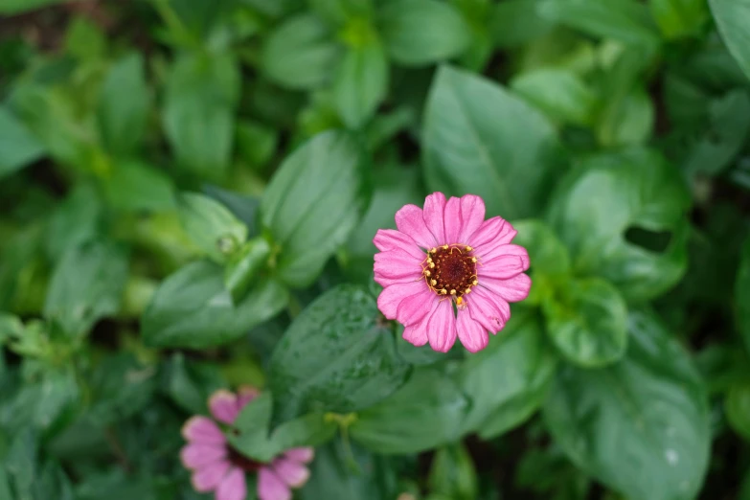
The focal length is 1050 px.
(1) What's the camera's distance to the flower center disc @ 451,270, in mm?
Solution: 320 mm
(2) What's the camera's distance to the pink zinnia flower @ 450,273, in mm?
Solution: 321 mm
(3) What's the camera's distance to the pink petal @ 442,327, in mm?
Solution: 312 mm
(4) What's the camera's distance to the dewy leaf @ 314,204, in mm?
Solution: 379 mm
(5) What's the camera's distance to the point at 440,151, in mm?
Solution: 454 mm
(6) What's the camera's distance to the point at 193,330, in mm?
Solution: 375 mm
